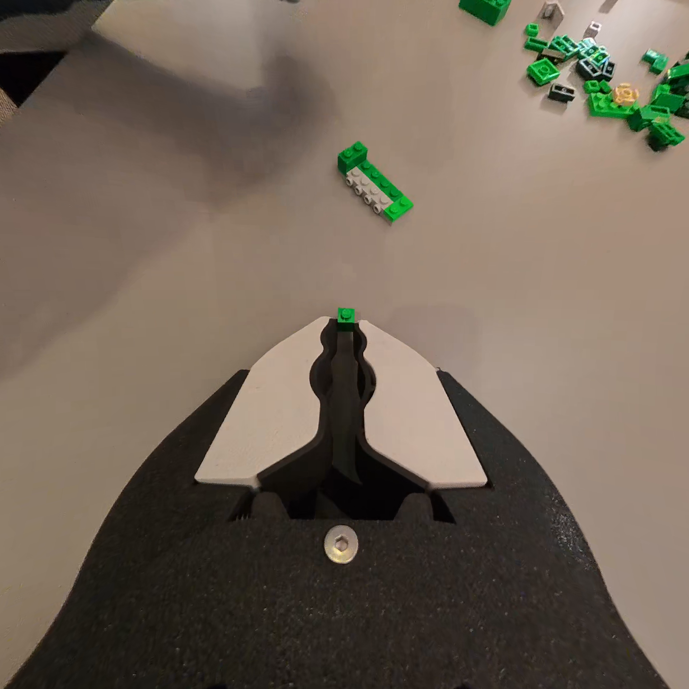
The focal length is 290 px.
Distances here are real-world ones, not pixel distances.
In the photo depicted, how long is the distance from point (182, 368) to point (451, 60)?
0.269 m

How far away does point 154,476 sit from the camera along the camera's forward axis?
63 mm

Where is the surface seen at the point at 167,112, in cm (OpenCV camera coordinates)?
(-11.1, -14.4, 18.0)

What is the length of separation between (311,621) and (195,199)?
192 mm

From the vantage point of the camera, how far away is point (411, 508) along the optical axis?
5.8 cm

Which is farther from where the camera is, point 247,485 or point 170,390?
point 170,390

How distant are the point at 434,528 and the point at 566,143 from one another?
251 mm

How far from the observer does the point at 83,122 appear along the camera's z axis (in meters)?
0.175

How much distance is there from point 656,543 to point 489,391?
0.318 ft

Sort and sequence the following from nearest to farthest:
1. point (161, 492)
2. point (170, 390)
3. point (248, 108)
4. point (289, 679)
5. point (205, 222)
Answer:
point (289, 679) → point (161, 492) → point (170, 390) → point (205, 222) → point (248, 108)

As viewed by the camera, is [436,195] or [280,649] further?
[436,195]

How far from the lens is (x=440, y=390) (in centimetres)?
8.7

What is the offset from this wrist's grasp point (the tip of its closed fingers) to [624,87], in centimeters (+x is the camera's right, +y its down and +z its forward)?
(18.8, -16.3, 5.1)

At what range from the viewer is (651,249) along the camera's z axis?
17.2 centimetres

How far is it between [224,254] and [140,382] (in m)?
0.077

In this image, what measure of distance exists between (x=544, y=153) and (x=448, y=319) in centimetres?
13.6

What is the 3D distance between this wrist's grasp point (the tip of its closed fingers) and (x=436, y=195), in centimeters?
10.3

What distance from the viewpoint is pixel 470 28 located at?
0.213 m

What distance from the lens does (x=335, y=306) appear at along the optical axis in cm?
15.4

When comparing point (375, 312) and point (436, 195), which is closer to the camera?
point (375, 312)

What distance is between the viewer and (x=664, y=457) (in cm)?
14.2

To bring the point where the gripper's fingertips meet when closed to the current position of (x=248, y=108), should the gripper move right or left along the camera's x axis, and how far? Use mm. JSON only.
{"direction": "left", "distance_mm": 61}

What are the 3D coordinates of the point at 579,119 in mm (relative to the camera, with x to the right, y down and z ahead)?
(159, -152, 196)

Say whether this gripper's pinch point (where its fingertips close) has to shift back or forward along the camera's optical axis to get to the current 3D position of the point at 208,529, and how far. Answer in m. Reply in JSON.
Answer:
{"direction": "back", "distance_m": 0.089}

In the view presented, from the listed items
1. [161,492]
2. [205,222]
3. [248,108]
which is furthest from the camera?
[248,108]

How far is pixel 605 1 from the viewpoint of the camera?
0.747 ft

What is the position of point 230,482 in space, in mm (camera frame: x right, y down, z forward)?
(-25, 30, 63)
